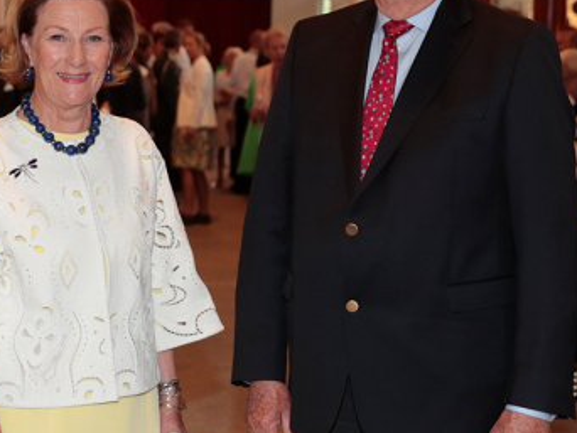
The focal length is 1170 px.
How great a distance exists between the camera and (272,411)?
223 cm

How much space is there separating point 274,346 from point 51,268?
457 millimetres

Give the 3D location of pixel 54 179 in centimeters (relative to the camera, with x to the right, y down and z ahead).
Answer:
(-42, -7, 210)

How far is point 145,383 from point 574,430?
11.7 feet

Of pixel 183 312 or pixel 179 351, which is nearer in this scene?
pixel 183 312

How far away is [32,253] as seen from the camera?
2052 millimetres

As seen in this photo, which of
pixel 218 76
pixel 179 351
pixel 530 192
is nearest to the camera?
pixel 530 192

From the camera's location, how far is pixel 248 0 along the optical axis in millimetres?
26557

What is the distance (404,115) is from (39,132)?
2.18 feet

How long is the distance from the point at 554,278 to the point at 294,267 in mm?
480

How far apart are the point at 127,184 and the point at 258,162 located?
0.86ft

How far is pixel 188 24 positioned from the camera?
1469 centimetres

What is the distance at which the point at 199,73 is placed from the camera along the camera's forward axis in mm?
11796

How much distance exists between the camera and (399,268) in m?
2.07

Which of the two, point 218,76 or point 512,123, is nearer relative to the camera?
point 512,123

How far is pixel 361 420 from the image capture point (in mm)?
2120

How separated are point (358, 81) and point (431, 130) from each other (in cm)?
20

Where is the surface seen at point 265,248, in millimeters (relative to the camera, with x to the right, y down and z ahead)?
(-44, 61, 2250)

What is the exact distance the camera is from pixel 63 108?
84.3 inches

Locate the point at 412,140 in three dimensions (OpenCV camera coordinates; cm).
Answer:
(22, -13, 207)

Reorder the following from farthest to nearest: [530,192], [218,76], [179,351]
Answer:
1. [218,76]
2. [179,351]
3. [530,192]

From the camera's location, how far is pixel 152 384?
2239 millimetres

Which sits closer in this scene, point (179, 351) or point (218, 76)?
point (179, 351)
